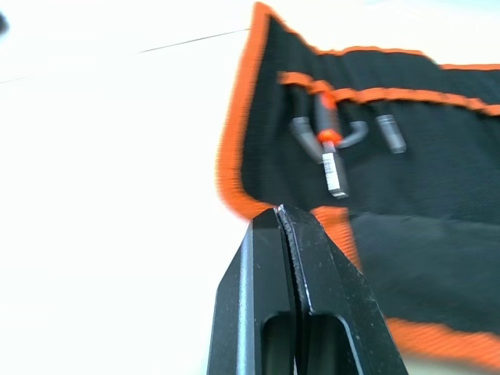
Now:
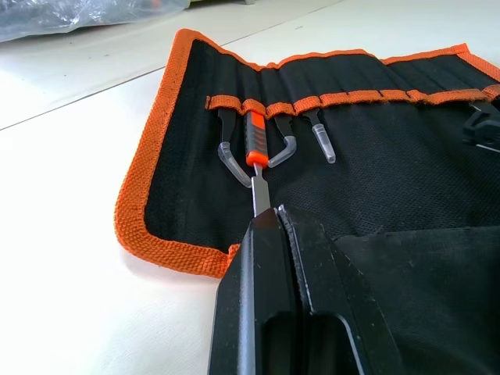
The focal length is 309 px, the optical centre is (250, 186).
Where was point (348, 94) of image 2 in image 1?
[411, 91]
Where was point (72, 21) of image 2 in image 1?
out of view
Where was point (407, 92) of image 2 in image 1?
[466, 99]
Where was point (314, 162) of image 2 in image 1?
[383, 149]
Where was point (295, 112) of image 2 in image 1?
[363, 100]
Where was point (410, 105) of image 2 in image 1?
[470, 111]
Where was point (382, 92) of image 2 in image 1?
[443, 95]
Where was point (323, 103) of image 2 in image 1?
[390, 96]
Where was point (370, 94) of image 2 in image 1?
[432, 96]
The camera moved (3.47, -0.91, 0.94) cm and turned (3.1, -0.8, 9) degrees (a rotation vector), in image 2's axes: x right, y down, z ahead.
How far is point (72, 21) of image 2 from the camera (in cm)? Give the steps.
Match in image 1: out of view, so can't triangulate
Depth by eye ≈ 26.5 cm
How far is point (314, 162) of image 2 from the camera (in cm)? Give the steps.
Match in image 1: (383, 149)
Lens distortion: small
With the camera's turn undone = (383, 149) rotated by (-3.1, 0.8, -9) degrees = (381, 145)
Disparity in x = 381 − 314 = 67 px
Pixels from centre = 381 − 250 = 131 px
Depth = (focal length × move right − pixels from centre × move ahead) ÷ disparity = (309 × 3.47 − 131 × 0.94) ÷ 67 = (1072.23 − 123.14) ÷ 67 = 949.09 ÷ 67 = 14.2 cm
